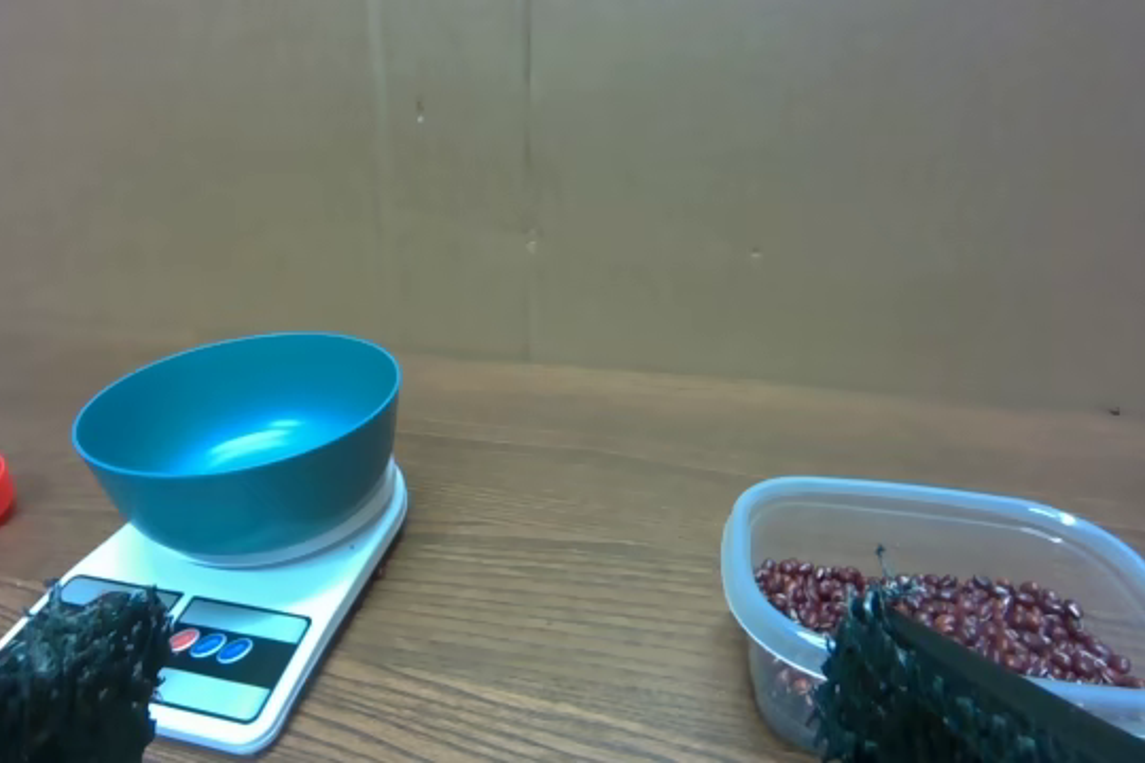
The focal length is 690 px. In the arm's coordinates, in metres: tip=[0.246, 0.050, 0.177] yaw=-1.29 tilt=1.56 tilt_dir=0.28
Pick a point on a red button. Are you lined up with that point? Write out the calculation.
Red button: at (185, 636)
Spot straight below the gripper: below the image
Offset right in the image ≈ -0.153 m
Offset up in the image ≈ 0.168 m
Image right, in the arm's axes = (cos(yaw), sin(yaw)) = (cos(-1.29), sin(-1.29)) = (0.277, -0.961)
Image up, in the arm's axes = (-sin(yaw), cos(yaw)) = (0.961, 0.277)
Move = offset right * image right + offset up * image up = -0.153 * (0.277, -0.961) + 0.168 * (0.961, 0.277) = (0.119, 0.194) m
Goal = tip + move = (0.246, 0.050) + (0.119, 0.194) = (0.365, 0.244) m
Distance to move = sqrt(0.119^2 + 0.194^2) = 0.228 m
Lined up (within 0.02 m)? 0.228 >= 0.02, so no
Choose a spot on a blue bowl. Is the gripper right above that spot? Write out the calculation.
Blue bowl: at (234, 441)
Spot straight below the gripper: below the image
Offset right in the image ≈ -0.175 m
Offset up in the image ≈ 0.303 m
Image right, in the arm's axes = (cos(yaw), sin(yaw)) = (cos(-1.29), sin(-1.29)) = (0.277, -0.961)
Image up, in the arm's axes = (-sin(yaw), cos(yaw)) = (0.961, 0.277)
Move = offset right * image right + offset up * image up = -0.175 * (0.277, -0.961) + 0.303 * (0.961, 0.277) = (0.243, 0.252) m
Goal = tip + move = (0.246, 0.050) + (0.243, 0.252) = (0.489, 0.302) m
Distance to move = sqrt(0.243^2 + 0.252^2) = 0.350 m
Lined up (within 0.02 m)? 0.350 >= 0.02, so no
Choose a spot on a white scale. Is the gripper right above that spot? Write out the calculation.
White scale: at (261, 607)
Spot straight below the gripper: below the image
Offset right in the image ≈ -0.122 m
Offset up in the image ≈ 0.183 m
Image right, in the arm's axes = (cos(yaw), sin(yaw)) = (cos(-1.29), sin(-1.29)) = (0.277, -0.961)
Image up, in the arm's axes = (-sin(yaw), cos(yaw)) = (0.961, 0.277)
Move = offset right * image right + offset up * image up = -0.122 * (0.277, -0.961) + 0.183 * (0.961, 0.277) = (0.142, 0.168) m
Goal = tip + move = (0.246, 0.050) + (0.142, 0.168) = (0.388, 0.218) m
Distance to move = sqrt(0.142^2 + 0.168^2) = 0.220 m
Lined up (within 0.02 m)? 0.220 >= 0.02, so no
